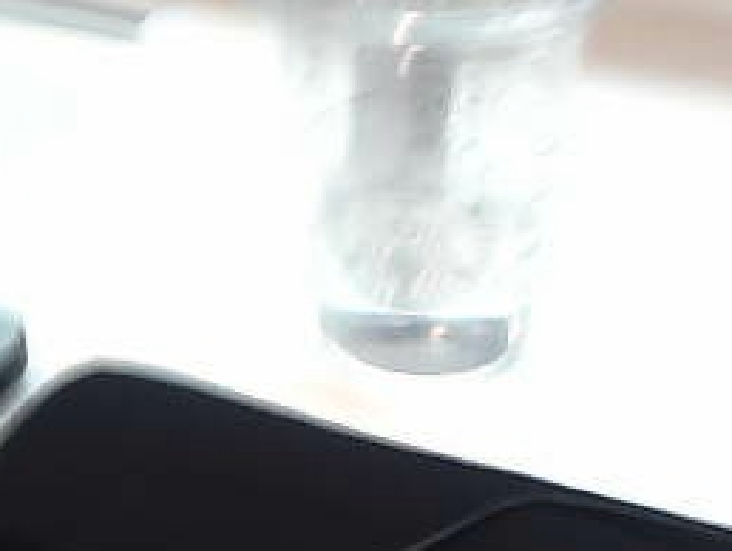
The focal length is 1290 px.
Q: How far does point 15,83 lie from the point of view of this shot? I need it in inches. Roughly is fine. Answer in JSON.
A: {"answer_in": 22}
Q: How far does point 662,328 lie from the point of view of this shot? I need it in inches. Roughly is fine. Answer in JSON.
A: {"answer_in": 16}
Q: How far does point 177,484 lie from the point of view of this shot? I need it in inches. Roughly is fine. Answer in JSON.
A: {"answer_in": 13}
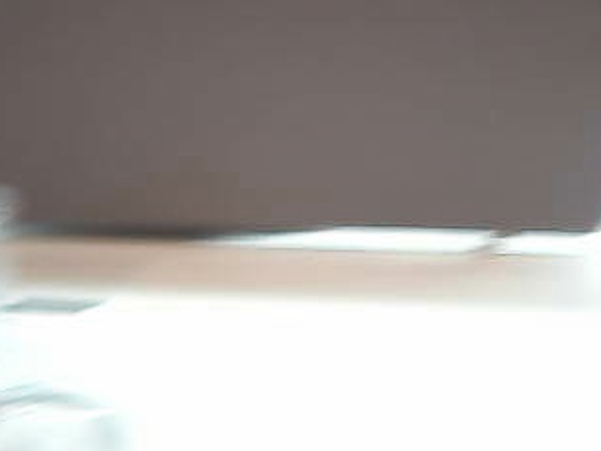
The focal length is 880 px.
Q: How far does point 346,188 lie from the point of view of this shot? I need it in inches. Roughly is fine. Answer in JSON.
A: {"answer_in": 31}
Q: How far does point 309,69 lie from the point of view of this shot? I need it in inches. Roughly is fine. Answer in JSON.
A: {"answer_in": 29}
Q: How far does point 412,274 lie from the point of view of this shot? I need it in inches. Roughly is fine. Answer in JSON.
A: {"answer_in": 30}
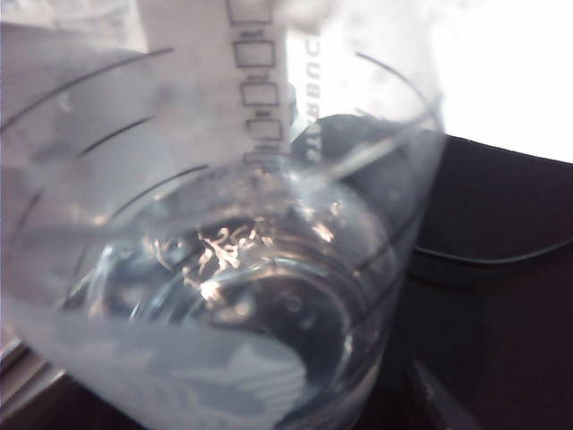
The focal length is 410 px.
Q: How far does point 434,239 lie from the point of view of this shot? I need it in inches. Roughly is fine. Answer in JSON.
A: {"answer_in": 6}
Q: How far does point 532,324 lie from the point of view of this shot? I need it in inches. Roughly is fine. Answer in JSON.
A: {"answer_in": 5}
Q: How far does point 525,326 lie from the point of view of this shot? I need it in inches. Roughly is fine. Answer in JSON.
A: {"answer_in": 5}
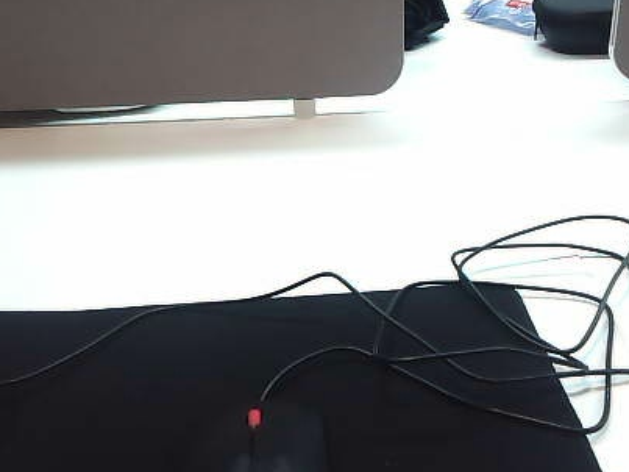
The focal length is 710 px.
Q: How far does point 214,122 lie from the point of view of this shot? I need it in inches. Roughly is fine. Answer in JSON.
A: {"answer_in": 29}
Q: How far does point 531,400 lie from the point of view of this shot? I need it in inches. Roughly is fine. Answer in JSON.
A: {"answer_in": 13}
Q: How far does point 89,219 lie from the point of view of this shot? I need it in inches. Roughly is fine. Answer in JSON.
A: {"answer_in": 22}
